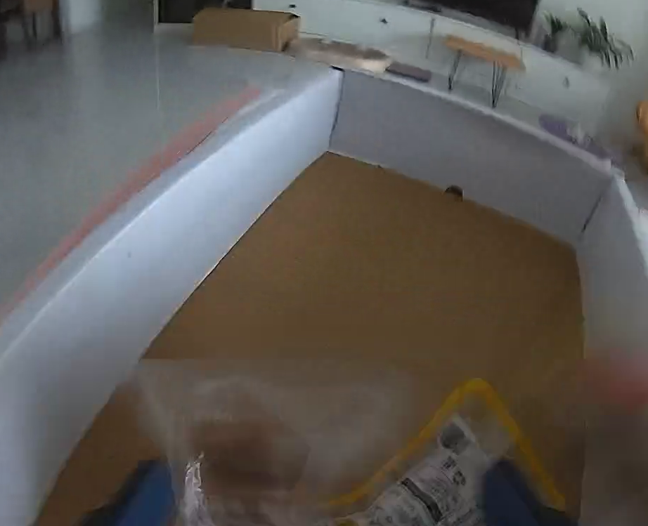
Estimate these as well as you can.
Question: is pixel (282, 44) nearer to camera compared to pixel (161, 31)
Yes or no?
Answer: yes

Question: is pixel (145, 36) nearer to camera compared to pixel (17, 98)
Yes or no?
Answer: no

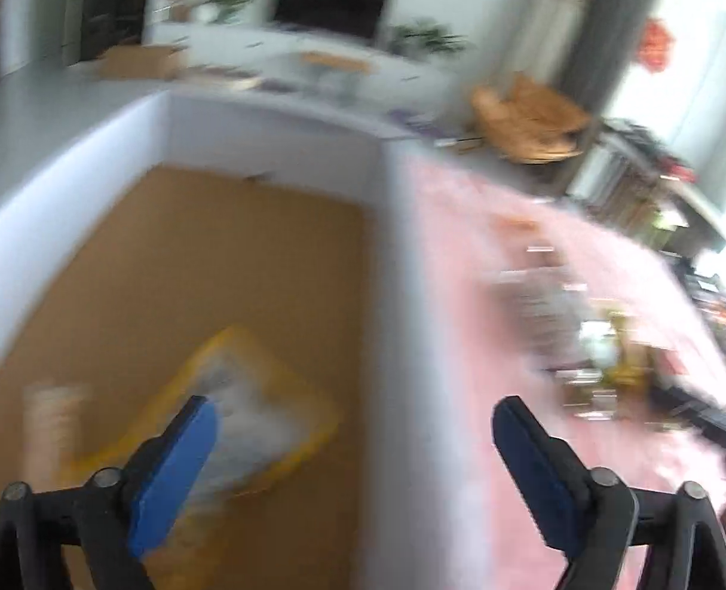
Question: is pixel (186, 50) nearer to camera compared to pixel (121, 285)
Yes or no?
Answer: no

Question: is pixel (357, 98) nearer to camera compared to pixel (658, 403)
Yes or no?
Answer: no

